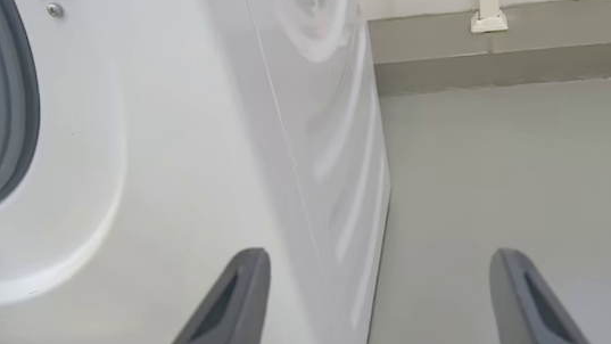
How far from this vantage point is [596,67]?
40.72 inches

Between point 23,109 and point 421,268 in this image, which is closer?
point 23,109

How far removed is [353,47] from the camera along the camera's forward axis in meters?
0.61

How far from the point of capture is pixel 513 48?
3.462ft

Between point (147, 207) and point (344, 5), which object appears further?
point (344, 5)

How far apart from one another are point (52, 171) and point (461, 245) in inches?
19.92

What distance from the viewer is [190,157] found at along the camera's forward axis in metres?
0.35

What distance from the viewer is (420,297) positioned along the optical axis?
2.188 feet

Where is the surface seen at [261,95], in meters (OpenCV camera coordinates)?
(-0.026, -0.046, 0.346)

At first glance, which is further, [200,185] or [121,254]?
[121,254]

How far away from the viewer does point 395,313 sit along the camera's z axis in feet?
2.14

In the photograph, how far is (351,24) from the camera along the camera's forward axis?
1.968ft

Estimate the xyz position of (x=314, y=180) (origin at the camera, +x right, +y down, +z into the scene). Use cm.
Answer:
(0.8, 0.7, 44.7)

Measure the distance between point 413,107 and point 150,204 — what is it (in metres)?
0.77

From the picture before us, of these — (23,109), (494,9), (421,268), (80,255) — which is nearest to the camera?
(23,109)

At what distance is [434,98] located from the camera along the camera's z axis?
1085 millimetres

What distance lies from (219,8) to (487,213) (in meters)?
0.57

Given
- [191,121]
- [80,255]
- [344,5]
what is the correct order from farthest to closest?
[344,5], [80,255], [191,121]

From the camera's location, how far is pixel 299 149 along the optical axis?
16.10 inches

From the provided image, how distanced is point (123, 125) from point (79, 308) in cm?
19.3

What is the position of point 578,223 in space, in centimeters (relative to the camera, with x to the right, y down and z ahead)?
(36.0, 6.9, 71.3)

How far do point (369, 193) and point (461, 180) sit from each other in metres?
0.25

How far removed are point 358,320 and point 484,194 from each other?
1.094ft
